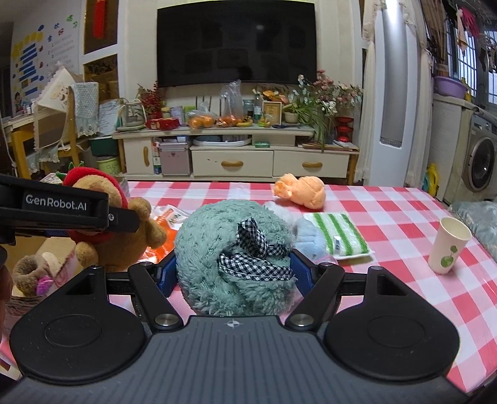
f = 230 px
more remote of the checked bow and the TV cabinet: The TV cabinet.
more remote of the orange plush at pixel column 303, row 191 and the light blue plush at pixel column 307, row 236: The orange plush.
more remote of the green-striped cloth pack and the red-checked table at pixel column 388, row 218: The red-checked table.
